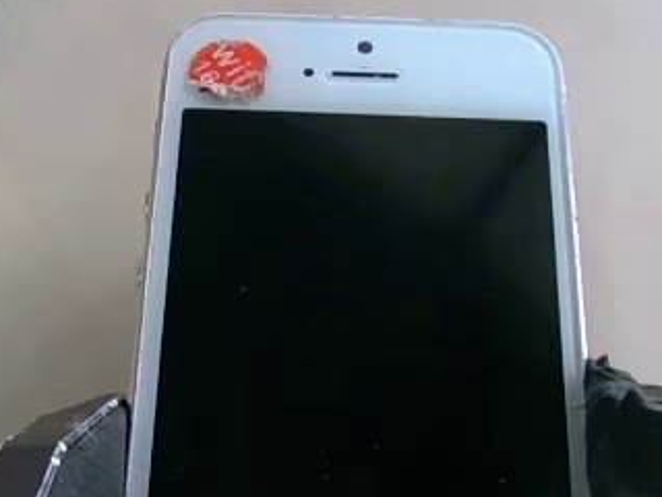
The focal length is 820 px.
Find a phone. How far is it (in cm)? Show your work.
Position in the image: (354, 413)
Opposite edges: (131, 430), (584, 430)
Apparent span = 584 − 131 = 453 px
True span ≈ 5.4 cm
Distance from the camera = focal length × true span / apparent span = 820 × 5.4 / 453 = 9.8 cm
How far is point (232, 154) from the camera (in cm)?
11.2
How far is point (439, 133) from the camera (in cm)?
11.3
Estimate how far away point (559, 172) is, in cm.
11.2
